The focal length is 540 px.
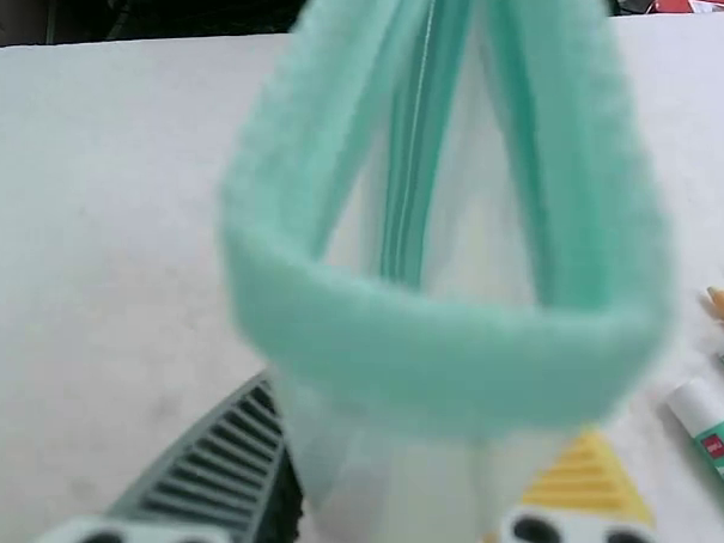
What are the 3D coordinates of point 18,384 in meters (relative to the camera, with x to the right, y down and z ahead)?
(-0.156, 0.051, 0.249)

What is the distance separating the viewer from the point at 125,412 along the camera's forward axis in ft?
0.80

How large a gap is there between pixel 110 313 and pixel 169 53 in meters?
0.22

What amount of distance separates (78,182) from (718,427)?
357mm

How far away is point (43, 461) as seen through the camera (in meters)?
0.23

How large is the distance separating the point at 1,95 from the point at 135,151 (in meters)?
0.11

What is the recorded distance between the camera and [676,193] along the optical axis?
13.37 inches

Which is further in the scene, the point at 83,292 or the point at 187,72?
the point at 187,72

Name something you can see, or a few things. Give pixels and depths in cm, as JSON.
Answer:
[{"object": "green label", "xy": [713, 437], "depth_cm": 23.6}]

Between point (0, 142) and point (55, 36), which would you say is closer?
point (0, 142)

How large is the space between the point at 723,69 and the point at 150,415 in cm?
47.6

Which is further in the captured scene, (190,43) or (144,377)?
(190,43)

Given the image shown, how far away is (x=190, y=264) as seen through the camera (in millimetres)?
291

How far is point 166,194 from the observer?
32.0cm

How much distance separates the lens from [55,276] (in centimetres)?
28.4

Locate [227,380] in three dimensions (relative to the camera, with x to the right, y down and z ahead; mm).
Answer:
(-62, 51, 254)

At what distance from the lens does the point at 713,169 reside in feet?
1.16

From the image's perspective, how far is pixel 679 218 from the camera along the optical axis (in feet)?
1.07
